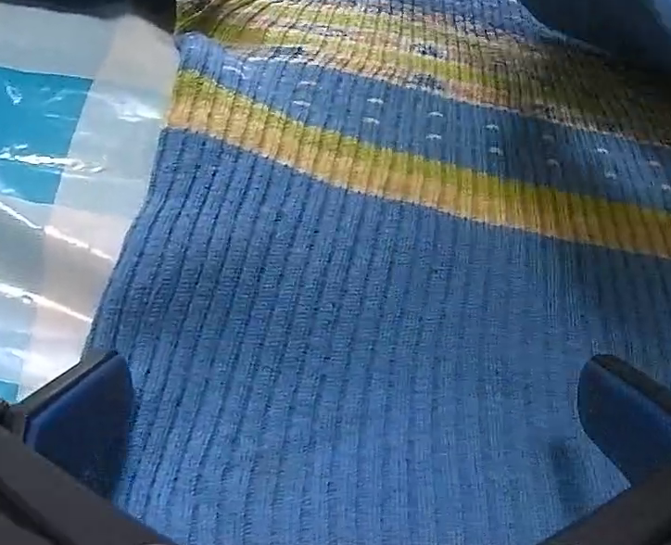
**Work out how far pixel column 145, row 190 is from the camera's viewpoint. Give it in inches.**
8 inches.

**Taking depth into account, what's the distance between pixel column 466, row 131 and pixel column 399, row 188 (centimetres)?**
4 centimetres.

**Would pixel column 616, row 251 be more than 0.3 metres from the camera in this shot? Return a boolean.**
False

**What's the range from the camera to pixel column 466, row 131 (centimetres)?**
23 centimetres.

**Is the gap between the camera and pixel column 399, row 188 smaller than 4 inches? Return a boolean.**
False

